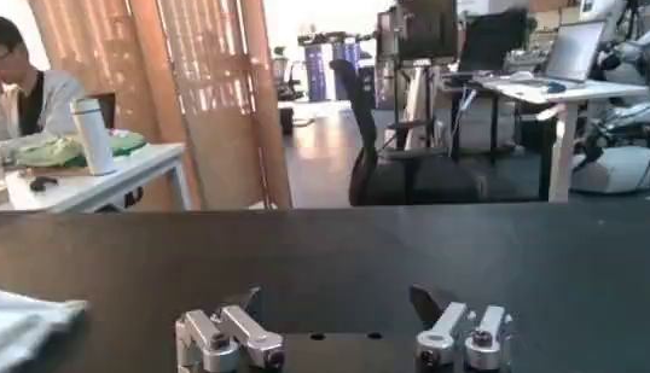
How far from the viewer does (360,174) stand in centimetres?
165.4

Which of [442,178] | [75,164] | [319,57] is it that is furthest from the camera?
[319,57]

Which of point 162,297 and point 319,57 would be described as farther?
point 319,57

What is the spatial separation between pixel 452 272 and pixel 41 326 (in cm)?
43.5

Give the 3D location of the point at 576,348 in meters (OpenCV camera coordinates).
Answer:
(0.208, 0.133, 0.320)

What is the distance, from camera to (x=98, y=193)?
0.947 meters

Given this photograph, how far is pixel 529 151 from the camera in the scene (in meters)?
3.456

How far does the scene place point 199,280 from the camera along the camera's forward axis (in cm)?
47.3

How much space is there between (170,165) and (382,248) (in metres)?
0.982

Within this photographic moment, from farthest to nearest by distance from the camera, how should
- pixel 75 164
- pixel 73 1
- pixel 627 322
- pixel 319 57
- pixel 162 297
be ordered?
pixel 319 57 > pixel 73 1 > pixel 75 164 > pixel 162 297 > pixel 627 322

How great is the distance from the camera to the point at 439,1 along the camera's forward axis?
2.147 meters

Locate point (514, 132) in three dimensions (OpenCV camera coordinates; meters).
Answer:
(1.755, -0.502, 3.690)

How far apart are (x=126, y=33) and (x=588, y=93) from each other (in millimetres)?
2492

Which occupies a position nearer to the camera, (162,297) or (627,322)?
(627,322)

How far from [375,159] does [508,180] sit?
166.3 centimetres

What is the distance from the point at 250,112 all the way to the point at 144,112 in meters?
0.693

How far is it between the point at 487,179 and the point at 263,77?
177.7cm

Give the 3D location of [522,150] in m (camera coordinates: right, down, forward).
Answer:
(1.748, -0.318, 3.512)

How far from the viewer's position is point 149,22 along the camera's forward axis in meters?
2.251

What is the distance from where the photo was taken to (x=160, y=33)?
2.164 m

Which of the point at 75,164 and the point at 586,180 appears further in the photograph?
the point at 586,180

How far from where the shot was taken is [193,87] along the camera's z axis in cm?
229.0

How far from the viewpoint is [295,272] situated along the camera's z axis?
47.1 centimetres
